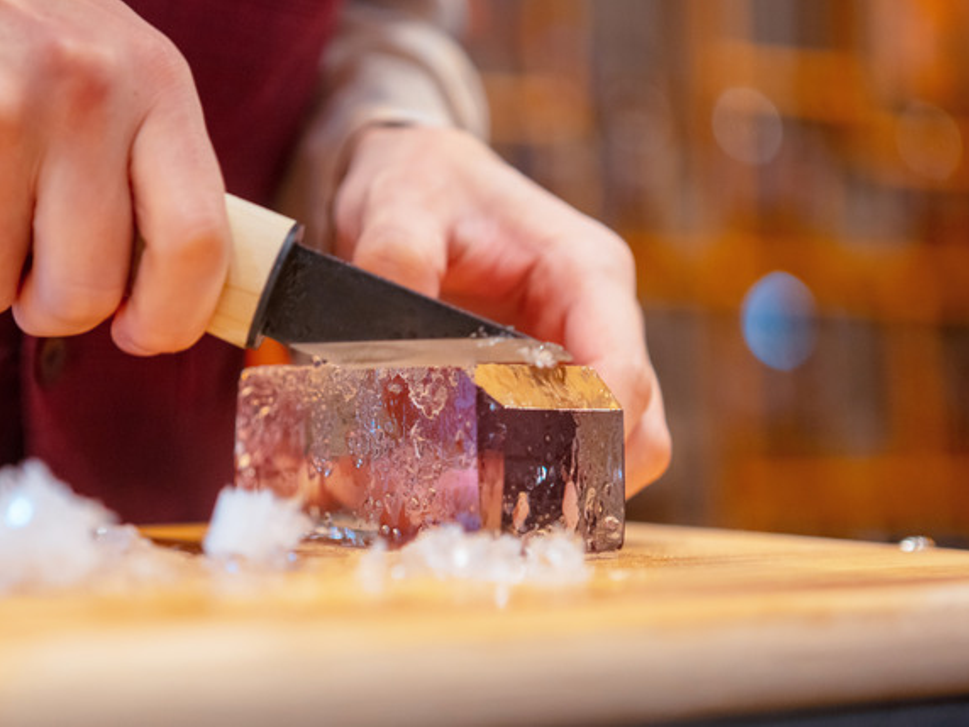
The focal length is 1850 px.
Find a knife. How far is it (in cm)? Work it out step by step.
Pixel: (326, 297)
Opposite edges: (231, 270), (563, 358)
Size in the image = sqrt((563 - 231)^2 + (358 - 270)^2) = 343 px
True size: about 7.1 cm
Depth = focal length * true size / size in the image = 1850 * 7.1 / 343 = 38.3 cm
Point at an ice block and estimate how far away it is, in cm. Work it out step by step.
Pixel: (436, 448)
Opposite edges: (239, 431), (622, 461)
Size in the image = sqrt((622 - 239)^2 + (461 - 431)^2) = 384 px
True size: about 7.9 cm
Depth = focal length * true size / size in the image = 1850 * 7.9 / 384 = 38.1 cm
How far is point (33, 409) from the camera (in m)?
0.456
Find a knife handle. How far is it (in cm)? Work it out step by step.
Pixel: (249, 270)
Opposite edges: (234, 344), (263, 207)
Size in the image = sqrt((263 - 234)^2 + (344 - 207)^2) = 140 px
True size: about 2.8 cm
Depth = focal length * true size / size in the image = 1850 * 2.8 / 140 = 37.0 cm
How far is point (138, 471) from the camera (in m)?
0.498
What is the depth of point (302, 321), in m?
0.384
